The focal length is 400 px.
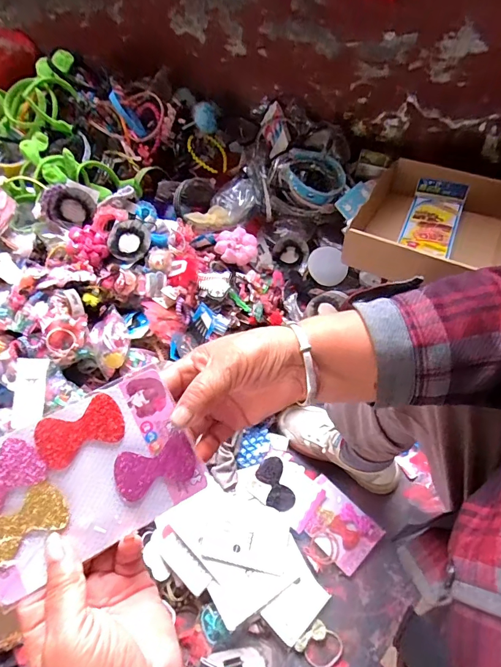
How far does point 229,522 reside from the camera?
2.269 ft

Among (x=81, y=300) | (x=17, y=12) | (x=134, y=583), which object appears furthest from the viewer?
(x=17, y=12)

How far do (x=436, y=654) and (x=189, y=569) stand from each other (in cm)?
45.5

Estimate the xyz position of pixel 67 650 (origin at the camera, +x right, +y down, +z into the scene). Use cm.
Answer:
(-9.7, 16.9, 21.5)

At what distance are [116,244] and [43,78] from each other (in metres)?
0.472

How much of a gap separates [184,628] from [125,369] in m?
0.457

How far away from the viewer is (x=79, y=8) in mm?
1260

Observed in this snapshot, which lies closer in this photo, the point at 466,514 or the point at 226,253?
the point at 466,514

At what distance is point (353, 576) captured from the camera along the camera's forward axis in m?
0.686

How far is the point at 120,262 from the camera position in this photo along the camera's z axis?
2.950 ft

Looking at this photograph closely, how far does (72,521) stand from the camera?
0.260 meters

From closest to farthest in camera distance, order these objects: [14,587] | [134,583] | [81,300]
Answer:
[14,587] < [134,583] < [81,300]

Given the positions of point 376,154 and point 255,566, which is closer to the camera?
point 255,566

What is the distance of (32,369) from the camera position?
770 mm

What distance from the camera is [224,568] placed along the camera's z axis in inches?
25.80

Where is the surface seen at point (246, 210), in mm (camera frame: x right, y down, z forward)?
(-10, -319, 1047)

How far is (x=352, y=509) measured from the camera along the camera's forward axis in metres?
0.725

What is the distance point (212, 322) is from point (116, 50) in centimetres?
107.9

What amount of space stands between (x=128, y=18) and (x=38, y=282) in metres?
0.955

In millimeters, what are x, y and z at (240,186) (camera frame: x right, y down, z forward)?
(-28, -409, 1128)

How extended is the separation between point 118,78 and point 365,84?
85.9 cm

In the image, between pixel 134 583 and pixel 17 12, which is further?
pixel 17 12

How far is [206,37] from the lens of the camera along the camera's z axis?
3.834ft
